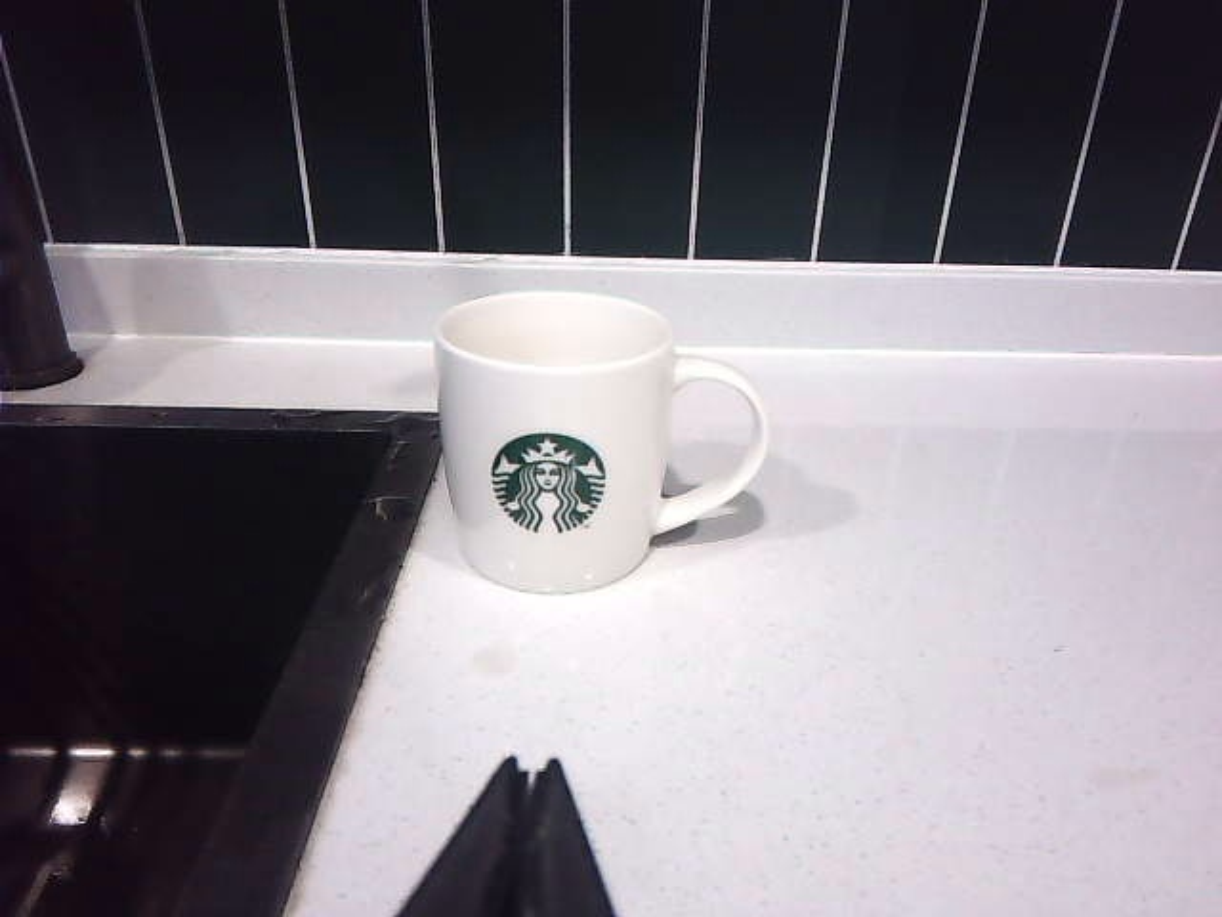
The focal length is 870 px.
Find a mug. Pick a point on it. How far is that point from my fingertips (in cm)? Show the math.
Where the fingertips would meet: pixel (540, 794), depth ≈ 9.6 cm
Mug: pixel (558, 381), depth ≈ 27.6 cm
Forward = object depth - fingertip depth = 27.6 - 9.6 = 18.0 cm
Right of the fingertips ≈ -1.1 cm
Down from the fingertips ≈ -6.1 cm
Straight-line distance = sqrt(forward^2 + right^2 + down^2) = sqrt(18.0^2 + (-1.1)^2 + (-6.1)^2) = 19.0 cm
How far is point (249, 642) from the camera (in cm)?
47.4
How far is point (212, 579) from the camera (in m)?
0.46
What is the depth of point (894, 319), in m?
0.55
